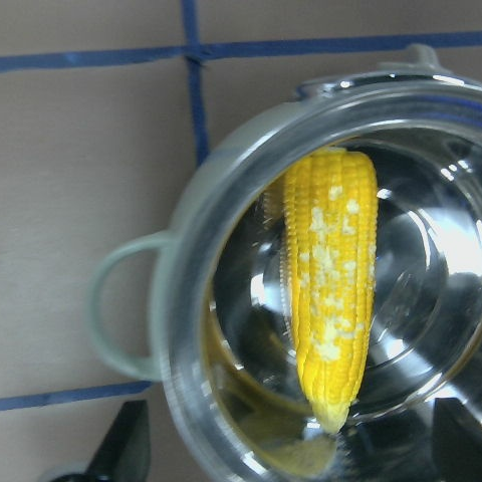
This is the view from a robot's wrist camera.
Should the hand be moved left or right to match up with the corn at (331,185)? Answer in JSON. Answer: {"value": "right"}
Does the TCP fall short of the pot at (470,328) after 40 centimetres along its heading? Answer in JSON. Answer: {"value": false}
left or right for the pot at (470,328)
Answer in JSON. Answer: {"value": "right"}
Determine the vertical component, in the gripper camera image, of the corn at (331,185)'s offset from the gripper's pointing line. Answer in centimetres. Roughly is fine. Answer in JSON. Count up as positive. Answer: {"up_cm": 8}
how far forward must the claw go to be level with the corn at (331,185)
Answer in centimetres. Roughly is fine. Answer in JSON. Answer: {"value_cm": 11}
